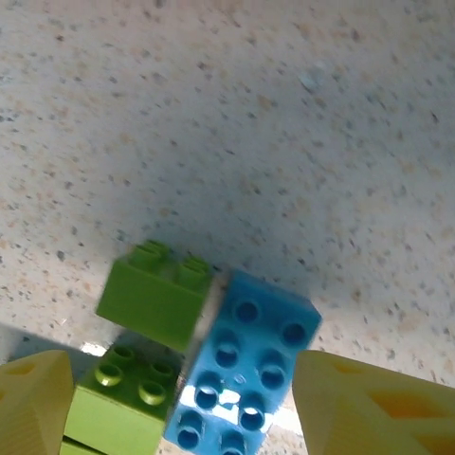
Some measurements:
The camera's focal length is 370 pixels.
### A vertical line sweeps across the photo from left to right. Which does it reach last, the blue studded brick at [245, 370] or the lime green brick at [119, 398]?
The blue studded brick

### Facing the lens head-on, would the lime green brick at [119, 398] be off to your right or left?
Right

